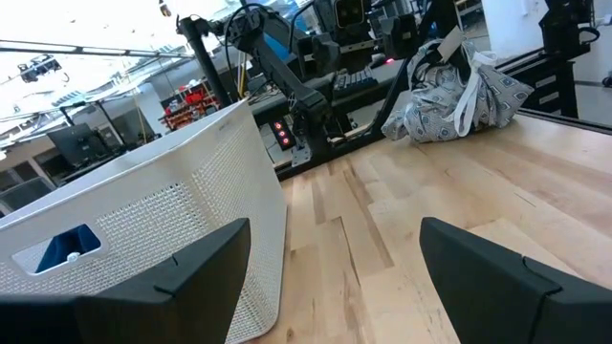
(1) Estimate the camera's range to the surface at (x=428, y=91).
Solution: 54.9cm.
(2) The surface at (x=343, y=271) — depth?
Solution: 37.9cm.
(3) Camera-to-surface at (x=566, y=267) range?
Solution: 26.3cm.
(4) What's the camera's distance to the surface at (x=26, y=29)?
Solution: 389.6cm.
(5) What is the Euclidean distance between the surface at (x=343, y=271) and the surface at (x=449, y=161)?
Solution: 27.2cm.
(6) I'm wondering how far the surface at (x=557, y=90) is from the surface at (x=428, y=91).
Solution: 41.7cm.
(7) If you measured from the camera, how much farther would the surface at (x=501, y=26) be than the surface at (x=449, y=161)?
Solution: 308.9cm.
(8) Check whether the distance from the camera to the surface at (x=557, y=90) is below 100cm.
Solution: Yes.
